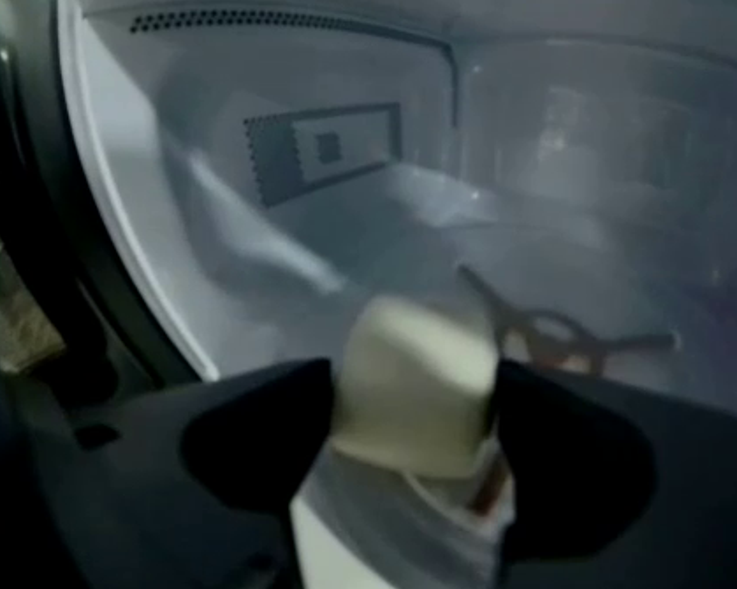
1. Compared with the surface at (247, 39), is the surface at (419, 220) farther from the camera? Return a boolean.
true
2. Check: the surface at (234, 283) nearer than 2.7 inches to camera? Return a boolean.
false
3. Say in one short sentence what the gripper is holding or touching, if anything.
The gripper is holding a blurry, pale yellowish block-like object.
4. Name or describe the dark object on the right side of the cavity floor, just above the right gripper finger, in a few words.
Turntable roller ring with arms
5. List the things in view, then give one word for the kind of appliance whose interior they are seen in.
Microwave
